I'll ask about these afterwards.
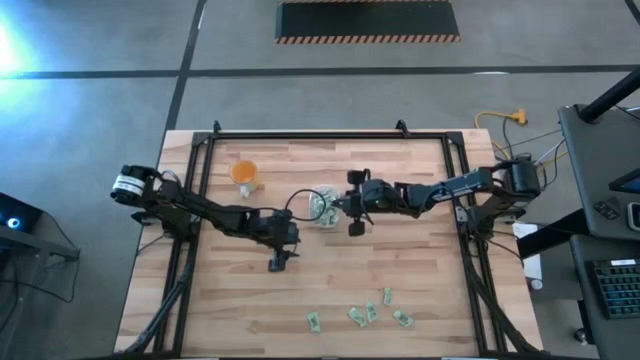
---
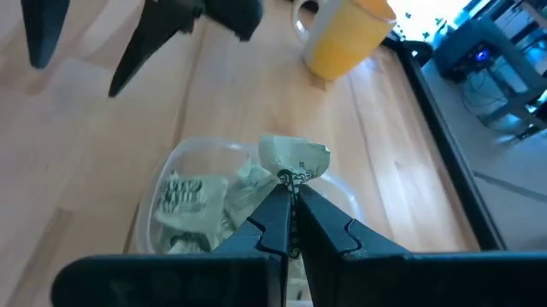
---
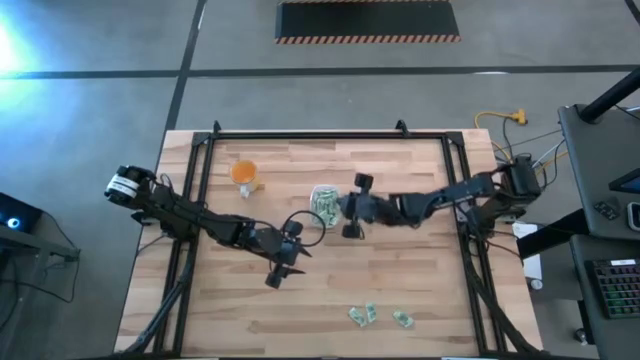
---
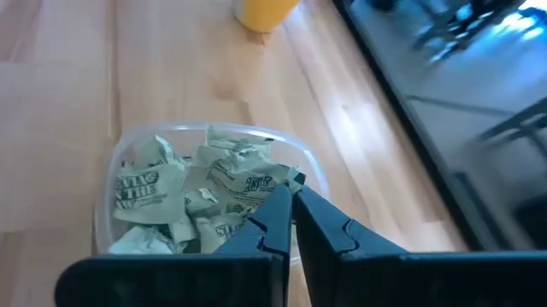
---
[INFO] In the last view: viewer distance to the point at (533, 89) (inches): 91.6
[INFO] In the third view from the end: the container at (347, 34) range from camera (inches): 12.4
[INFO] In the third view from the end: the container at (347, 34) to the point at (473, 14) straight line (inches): 148.6
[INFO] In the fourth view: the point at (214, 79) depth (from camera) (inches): 11.1
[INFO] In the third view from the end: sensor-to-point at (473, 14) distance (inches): 121.1
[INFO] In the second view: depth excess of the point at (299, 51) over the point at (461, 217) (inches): 2.3
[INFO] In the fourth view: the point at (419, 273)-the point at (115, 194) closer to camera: point at (419, 273)
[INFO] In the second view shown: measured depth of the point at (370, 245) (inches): 2.5
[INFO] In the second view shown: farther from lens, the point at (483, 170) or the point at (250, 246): point at (483, 170)
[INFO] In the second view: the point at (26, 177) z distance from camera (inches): 6.7
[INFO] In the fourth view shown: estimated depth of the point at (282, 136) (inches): 8.6
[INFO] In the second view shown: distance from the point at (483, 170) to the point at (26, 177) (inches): 107.6
